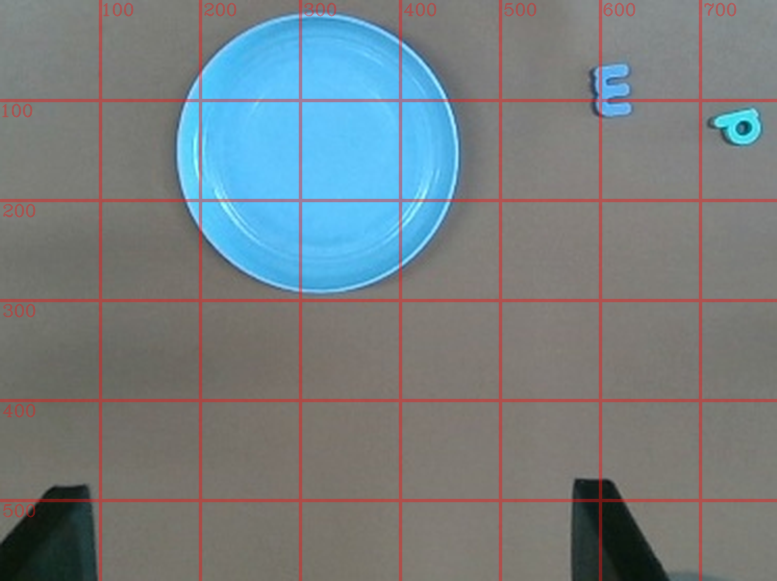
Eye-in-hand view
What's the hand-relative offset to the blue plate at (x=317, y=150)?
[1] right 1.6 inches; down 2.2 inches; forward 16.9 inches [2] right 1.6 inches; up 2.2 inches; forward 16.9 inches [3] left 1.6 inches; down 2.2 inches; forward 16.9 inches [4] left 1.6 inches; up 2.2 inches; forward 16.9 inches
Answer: 4
